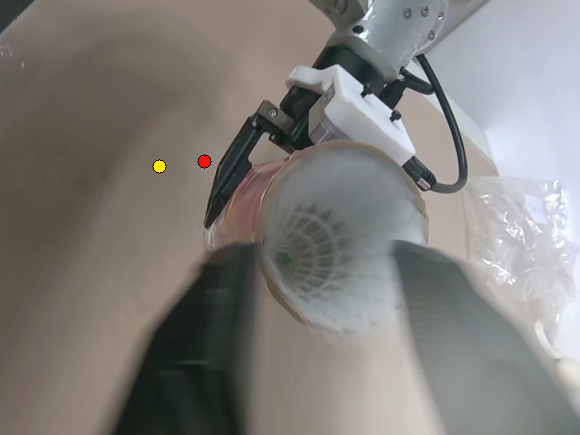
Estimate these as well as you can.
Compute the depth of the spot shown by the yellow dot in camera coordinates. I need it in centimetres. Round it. It's 24 centimetres away.
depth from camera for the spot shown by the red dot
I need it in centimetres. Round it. It's 27 centimetres away.
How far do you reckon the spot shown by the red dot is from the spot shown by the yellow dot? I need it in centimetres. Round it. It's about 4 centimetres.
